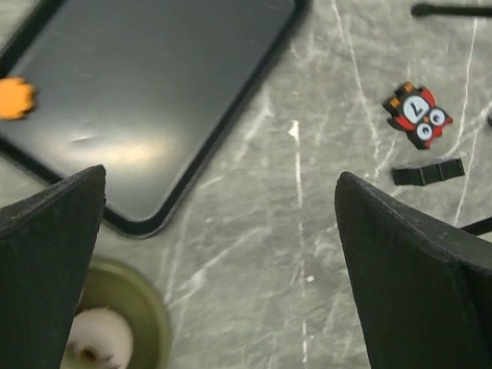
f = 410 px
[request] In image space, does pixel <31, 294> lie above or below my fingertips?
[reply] below
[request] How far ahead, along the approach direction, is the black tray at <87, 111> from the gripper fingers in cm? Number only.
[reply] 21
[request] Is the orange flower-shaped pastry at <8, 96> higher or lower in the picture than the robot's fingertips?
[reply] higher
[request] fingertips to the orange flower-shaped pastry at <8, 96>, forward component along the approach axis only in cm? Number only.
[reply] 21
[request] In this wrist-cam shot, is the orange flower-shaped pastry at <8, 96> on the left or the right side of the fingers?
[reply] left
